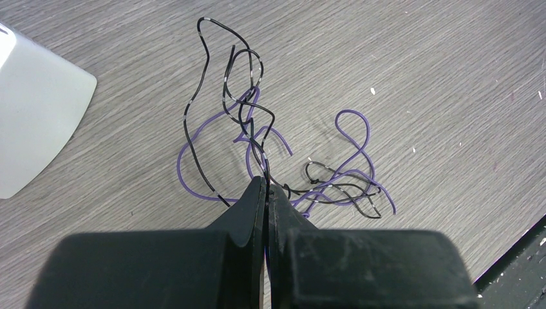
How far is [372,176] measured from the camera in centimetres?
22.6

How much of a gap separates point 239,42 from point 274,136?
0.08m

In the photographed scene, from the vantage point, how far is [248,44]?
211 mm

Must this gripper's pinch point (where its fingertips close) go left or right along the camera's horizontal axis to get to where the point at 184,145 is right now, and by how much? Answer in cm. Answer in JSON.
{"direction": "left", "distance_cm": 5.9}

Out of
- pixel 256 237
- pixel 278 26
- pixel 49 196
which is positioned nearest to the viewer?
pixel 256 237

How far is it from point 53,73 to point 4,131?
0.04 m

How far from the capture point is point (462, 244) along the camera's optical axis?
0.790 feet

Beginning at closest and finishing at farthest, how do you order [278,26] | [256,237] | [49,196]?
[256,237] → [49,196] → [278,26]

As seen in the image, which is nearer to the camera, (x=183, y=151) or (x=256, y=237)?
(x=256, y=237)

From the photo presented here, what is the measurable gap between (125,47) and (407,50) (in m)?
0.23

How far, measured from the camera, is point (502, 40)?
26.8cm

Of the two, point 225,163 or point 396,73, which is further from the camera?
point 396,73

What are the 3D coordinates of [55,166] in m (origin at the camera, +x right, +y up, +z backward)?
(-0.140, -0.007, -0.176)

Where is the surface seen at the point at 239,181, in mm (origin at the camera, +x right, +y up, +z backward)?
(-24, -19, -202)

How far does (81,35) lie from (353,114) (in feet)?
0.67

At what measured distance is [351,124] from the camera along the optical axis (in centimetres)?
22.5

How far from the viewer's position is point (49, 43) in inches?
7.10

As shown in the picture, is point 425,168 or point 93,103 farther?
point 425,168

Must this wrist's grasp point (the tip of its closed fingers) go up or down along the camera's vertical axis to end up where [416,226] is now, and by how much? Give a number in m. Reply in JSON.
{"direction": "down", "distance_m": 0.042}

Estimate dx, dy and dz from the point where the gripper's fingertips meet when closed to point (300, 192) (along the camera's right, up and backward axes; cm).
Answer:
(2.4, -1.0, -6.2)

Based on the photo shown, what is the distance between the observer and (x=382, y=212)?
0.741 feet

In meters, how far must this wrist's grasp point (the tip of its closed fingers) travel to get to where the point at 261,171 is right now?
0.06

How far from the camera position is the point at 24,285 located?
0.17 m

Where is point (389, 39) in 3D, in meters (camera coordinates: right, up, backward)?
(0.101, 0.100, -0.239)

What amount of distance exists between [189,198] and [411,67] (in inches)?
8.42

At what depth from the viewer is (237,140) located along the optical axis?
20.3 centimetres

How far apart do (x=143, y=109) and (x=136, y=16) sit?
2.62 inches
